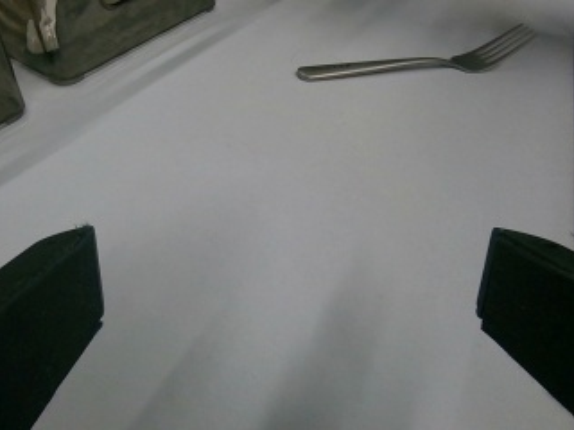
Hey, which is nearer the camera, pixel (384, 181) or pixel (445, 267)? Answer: pixel (445, 267)
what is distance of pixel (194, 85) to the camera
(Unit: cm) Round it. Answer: 23 cm
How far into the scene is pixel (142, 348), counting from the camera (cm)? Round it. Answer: 13 cm
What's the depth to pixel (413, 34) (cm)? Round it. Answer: 33 cm
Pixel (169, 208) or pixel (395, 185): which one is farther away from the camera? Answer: pixel (395, 185)
